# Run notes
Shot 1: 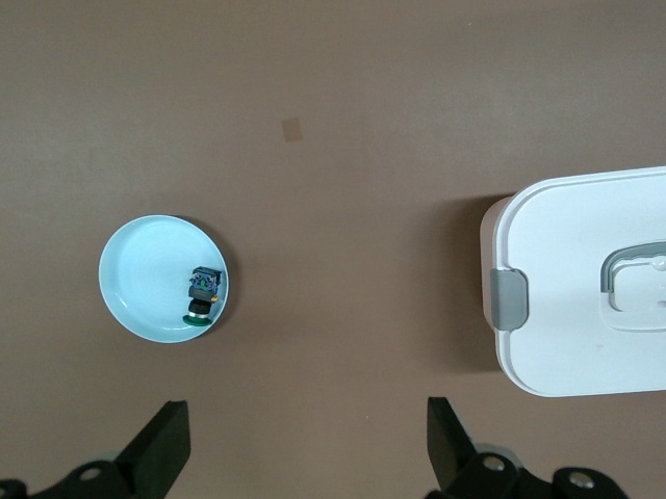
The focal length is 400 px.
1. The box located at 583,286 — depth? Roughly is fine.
approx. 0.41 metres
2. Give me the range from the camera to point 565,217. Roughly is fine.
approx. 0.40 metres
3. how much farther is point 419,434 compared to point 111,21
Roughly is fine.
approx. 0.09 metres
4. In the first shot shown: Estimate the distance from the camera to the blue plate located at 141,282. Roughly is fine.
approx. 0.58 metres
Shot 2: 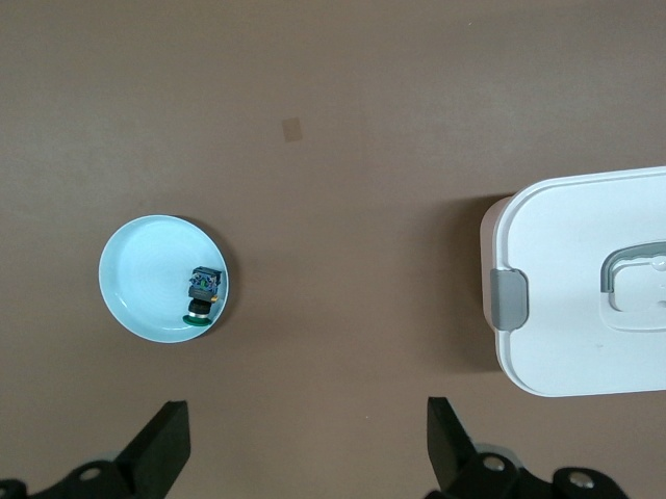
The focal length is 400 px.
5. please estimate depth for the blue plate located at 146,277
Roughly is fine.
approx. 0.58 metres
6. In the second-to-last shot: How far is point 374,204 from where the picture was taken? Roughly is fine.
approx. 0.55 metres
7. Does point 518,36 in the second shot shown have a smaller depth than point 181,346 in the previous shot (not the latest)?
yes
